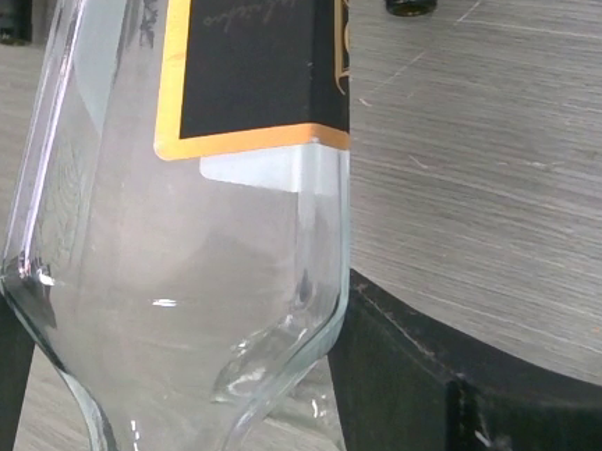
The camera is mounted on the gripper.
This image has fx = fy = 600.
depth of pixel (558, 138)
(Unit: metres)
0.342 metres.

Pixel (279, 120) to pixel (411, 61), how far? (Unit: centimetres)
27.3 centimetres.

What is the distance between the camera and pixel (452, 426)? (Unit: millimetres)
81 millimetres.

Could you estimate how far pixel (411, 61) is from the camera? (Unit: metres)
0.365 metres.

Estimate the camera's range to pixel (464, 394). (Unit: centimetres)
7.8 centimetres.

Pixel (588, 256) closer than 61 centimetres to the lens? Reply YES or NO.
YES.

